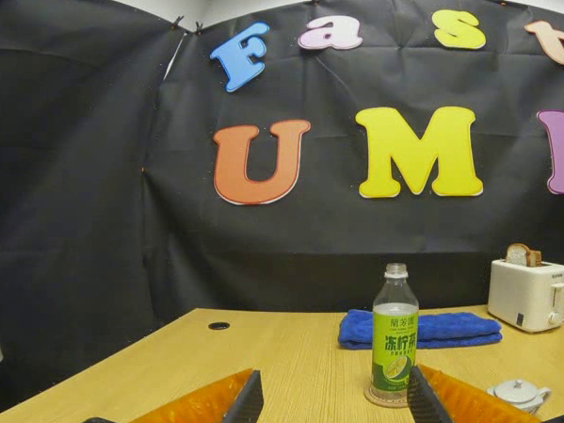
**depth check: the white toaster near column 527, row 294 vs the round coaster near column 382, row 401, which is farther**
The white toaster.

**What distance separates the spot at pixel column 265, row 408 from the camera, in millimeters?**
310 millimeters.

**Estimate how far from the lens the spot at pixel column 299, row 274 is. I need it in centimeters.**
77.2 centimeters.

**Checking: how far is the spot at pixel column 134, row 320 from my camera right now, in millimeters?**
784 millimeters.

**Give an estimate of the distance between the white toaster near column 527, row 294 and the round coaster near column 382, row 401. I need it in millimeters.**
417 millimeters.

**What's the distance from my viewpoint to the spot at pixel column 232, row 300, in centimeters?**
83.2 centimeters.

